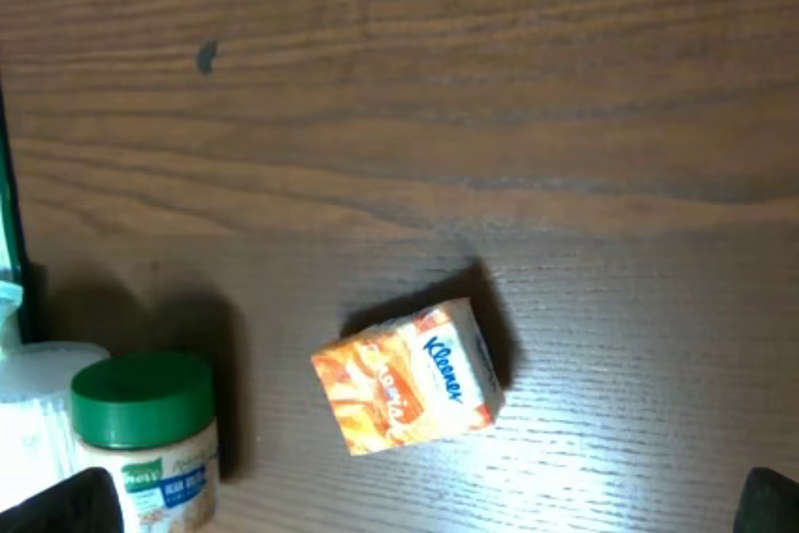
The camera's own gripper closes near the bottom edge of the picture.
[request] If the gripper were to line up with the green lid, would it shift left or right?
[reply] left
[request] Which side of the fingers is the orange packet on, and how far over, in cm?
[reply] left 0.6 cm
[request] What depth would a depth sensor at the camera report for the green lid, in cm?
[reply] 28.3 cm
[request] What distance is the orange packet from the camera at, in cm?
[reply] 25.4 cm
